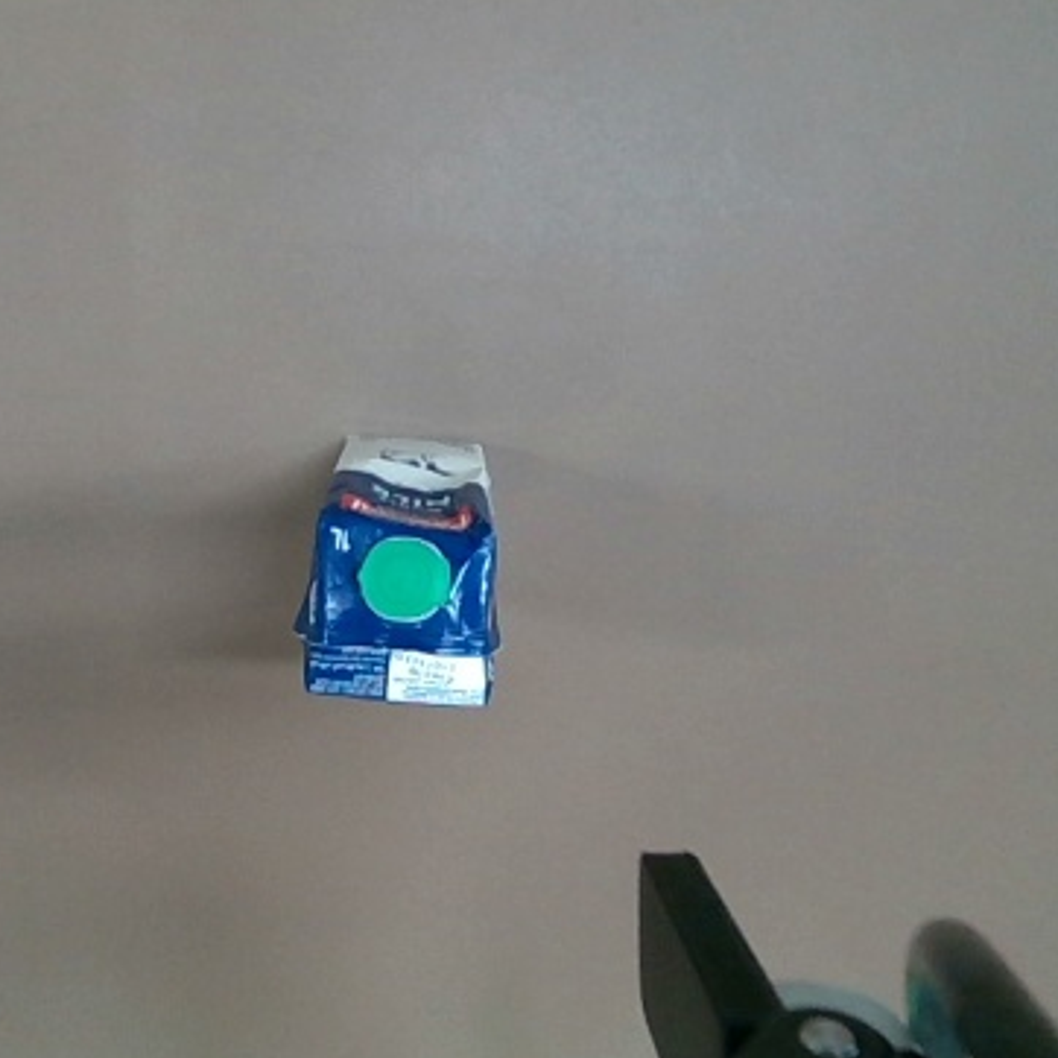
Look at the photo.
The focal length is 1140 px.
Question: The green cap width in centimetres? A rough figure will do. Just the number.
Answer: 4

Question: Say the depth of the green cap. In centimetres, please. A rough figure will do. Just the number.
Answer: 44

